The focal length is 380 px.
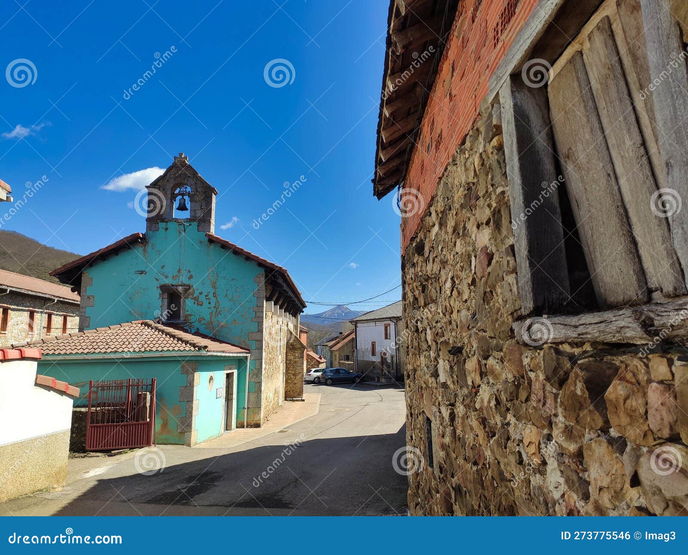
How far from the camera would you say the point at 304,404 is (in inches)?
750

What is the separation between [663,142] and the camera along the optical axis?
1138 millimetres

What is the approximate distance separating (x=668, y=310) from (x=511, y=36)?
167 centimetres

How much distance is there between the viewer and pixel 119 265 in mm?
13508

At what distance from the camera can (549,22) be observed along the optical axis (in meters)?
1.62

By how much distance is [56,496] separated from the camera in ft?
20.0

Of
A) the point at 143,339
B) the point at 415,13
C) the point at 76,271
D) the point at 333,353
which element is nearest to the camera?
the point at 415,13

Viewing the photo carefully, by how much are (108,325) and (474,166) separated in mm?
14485

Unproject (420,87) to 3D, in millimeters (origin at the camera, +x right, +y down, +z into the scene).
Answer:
(832, -2058, 4125)

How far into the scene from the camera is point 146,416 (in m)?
9.77

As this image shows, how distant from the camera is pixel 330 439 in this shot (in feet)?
35.9

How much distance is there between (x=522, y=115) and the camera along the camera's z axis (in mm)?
1902

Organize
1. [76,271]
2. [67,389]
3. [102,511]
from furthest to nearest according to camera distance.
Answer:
[76,271], [67,389], [102,511]

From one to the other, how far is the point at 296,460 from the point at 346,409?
8.54 meters

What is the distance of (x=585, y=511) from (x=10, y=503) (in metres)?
7.42

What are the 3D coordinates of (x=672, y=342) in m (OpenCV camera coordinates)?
(0.92, 0.18, 1.07)

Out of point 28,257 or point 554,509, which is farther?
point 28,257

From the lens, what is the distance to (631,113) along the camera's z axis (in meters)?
1.35

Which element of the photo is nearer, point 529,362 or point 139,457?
point 529,362

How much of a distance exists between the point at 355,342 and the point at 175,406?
26.3 meters

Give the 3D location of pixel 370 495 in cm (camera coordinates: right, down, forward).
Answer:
(44, 360, 630)

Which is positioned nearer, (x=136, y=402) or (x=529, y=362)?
(x=529, y=362)

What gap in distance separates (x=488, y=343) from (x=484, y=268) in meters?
0.44
